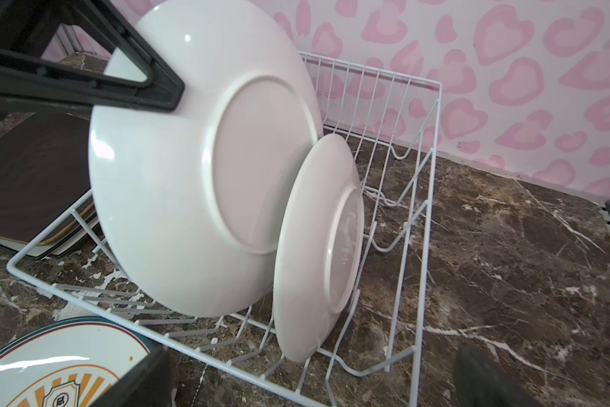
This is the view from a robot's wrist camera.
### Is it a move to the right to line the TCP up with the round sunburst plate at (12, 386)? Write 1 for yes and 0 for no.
0

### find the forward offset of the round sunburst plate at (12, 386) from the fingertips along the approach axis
10.7 centimetres in the pointing direction.

